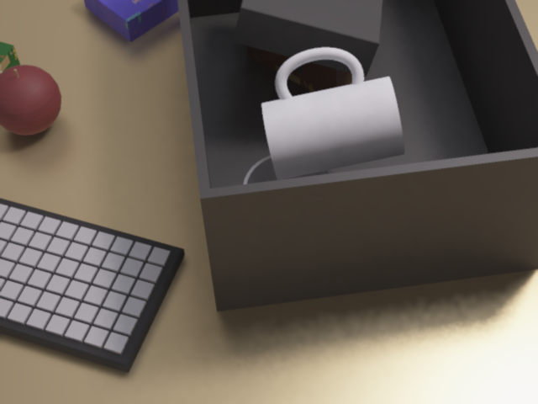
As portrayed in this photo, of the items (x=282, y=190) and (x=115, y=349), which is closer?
(x=282, y=190)

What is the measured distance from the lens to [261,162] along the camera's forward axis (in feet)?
2.814

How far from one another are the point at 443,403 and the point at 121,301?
0.296 m

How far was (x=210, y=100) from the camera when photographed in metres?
1.012

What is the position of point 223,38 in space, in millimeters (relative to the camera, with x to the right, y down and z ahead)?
(-52, -185, 1069)

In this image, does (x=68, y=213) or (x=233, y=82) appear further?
(x=233, y=82)

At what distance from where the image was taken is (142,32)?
3.534 feet

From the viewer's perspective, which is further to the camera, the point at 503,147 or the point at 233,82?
the point at 233,82

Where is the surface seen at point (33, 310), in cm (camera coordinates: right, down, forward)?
(-21.2, 9.8, 84.8)

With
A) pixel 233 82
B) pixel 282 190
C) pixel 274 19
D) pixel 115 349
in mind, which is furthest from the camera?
pixel 233 82

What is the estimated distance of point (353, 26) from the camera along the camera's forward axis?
88.8 centimetres

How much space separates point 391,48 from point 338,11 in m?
0.169

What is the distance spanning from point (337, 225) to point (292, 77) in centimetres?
29.2

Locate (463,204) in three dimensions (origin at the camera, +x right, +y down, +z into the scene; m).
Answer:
(0.160, 0.002, 0.775)

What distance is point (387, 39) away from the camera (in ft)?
3.478

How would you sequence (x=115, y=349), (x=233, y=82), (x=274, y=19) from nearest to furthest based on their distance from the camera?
1. (x=115, y=349)
2. (x=274, y=19)
3. (x=233, y=82)

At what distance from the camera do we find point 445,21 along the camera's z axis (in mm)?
1055

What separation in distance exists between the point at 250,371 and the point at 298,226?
0.143 meters

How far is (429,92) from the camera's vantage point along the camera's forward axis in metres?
1.009

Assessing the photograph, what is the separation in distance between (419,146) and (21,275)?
41.2cm

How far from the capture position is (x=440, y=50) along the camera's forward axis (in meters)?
1.047

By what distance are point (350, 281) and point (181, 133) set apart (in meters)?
0.260

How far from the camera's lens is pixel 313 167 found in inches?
31.91
